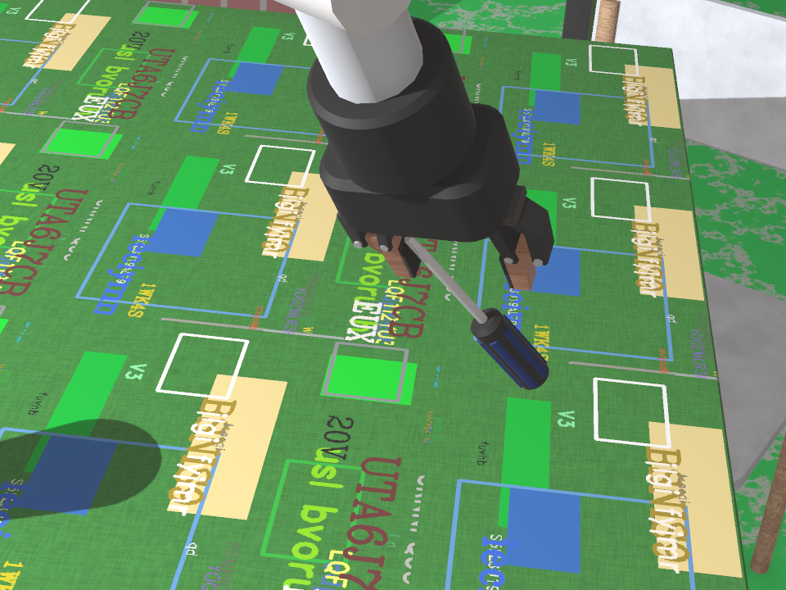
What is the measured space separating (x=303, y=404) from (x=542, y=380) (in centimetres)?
24.6

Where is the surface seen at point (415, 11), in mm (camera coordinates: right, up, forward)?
(64, 811, 3899)

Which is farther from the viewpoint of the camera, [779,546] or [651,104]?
[779,546]

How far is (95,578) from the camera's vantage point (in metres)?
0.82

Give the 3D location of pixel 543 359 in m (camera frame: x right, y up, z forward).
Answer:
(0.086, -0.037, 0.780)

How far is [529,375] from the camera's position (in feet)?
2.53

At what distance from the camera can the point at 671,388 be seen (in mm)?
1008

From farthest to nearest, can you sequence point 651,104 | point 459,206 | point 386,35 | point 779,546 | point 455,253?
1. point 779,546
2. point 651,104
3. point 455,253
4. point 459,206
5. point 386,35

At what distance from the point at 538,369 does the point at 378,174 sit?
0.22 metres

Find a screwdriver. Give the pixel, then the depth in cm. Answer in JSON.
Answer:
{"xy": [493, 330], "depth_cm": 74.2}

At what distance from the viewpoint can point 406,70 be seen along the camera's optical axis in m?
0.57

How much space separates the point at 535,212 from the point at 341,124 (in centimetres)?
11.9

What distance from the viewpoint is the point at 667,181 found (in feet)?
4.18

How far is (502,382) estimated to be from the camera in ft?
3.29

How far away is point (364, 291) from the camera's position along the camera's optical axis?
109.5 cm

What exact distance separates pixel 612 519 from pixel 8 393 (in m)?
0.43

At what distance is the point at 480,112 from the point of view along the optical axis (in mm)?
623

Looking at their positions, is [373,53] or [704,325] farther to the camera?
[704,325]
